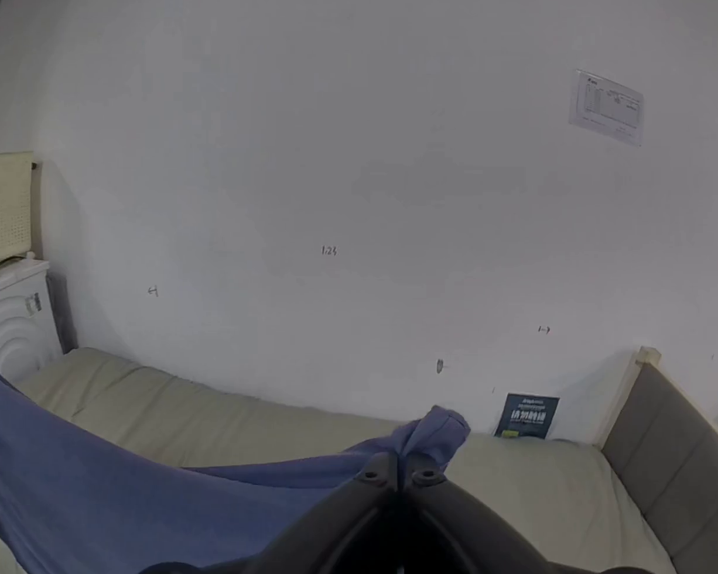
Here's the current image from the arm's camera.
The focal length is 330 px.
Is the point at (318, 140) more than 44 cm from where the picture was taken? yes
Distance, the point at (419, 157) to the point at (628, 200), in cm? 57.5 cm
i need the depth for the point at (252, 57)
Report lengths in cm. 77.5 cm
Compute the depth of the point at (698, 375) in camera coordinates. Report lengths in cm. 70.6 cm
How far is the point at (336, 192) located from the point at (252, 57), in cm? 48.4 cm
